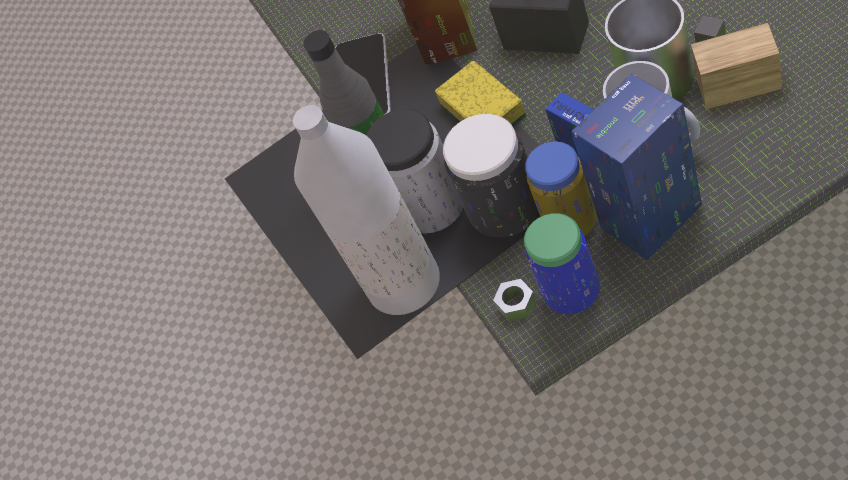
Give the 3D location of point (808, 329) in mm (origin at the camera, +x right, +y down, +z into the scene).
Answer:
(622, 145, 2043)

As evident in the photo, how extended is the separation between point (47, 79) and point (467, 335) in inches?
50.35

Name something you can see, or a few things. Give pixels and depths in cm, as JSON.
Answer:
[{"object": "jar", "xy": [490, 175], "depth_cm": 134.5}, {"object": "bottle", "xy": [363, 213], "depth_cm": 126.6}]

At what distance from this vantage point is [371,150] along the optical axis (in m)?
1.253

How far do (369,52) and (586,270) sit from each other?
1.632 feet

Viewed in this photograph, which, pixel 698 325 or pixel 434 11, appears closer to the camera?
pixel 434 11

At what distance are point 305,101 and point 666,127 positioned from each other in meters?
1.475

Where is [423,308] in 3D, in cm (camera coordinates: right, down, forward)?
(-0.1, 7.7, 142.3)

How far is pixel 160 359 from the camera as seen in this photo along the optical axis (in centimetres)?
237.9

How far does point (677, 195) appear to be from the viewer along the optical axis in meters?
1.342

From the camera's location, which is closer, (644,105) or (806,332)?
(644,105)

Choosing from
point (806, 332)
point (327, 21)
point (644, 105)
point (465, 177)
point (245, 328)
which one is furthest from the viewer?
point (245, 328)

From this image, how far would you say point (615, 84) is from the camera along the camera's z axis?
56.09 inches

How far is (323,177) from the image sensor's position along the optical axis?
1.229 m

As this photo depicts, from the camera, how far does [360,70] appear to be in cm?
163.7

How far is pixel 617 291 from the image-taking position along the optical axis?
1.366m

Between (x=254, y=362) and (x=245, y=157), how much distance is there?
486mm

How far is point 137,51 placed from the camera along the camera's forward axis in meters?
2.862
